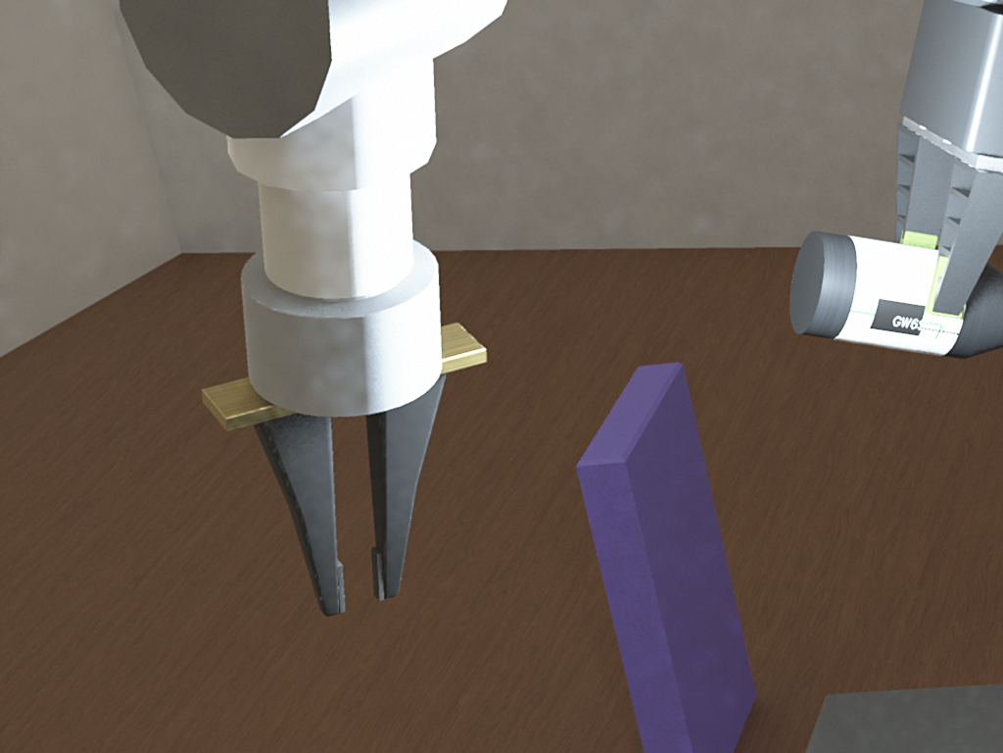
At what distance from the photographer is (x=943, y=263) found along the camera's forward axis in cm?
111.6

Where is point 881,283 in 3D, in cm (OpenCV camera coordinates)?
(16.2, -4.0, 112.2)

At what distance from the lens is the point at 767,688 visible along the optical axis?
2875 millimetres

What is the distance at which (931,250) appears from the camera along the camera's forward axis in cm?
114.3

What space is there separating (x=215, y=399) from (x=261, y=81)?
0.467 ft

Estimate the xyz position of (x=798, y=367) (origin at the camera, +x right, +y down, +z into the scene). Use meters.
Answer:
(0.425, -0.013, 3.756)

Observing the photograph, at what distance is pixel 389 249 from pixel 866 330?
28.8 centimetres

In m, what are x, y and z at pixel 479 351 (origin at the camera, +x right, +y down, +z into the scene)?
(-0.008, -0.009, 0.975)

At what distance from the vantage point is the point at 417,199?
4.676 metres

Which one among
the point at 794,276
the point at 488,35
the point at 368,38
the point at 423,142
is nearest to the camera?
the point at 368,38

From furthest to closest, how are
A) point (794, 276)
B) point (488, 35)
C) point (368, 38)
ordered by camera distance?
point (488, 35) → point (794, 276) → point (368, 38)

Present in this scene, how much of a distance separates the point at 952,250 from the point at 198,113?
0.368 metres

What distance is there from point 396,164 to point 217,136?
4.046 metres

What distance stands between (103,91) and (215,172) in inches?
10.06

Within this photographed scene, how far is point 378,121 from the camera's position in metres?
0.883

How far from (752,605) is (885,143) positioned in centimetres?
122.6

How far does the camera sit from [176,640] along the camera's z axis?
11.030 ft

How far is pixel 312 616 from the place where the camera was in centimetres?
333.5

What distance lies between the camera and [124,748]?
10.184ft

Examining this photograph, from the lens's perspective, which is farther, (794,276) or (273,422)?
(794,276)

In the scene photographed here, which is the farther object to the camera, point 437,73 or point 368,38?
point 437,73

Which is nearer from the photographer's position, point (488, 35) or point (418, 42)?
point (418, 42)

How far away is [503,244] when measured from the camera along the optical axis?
15.112 feet
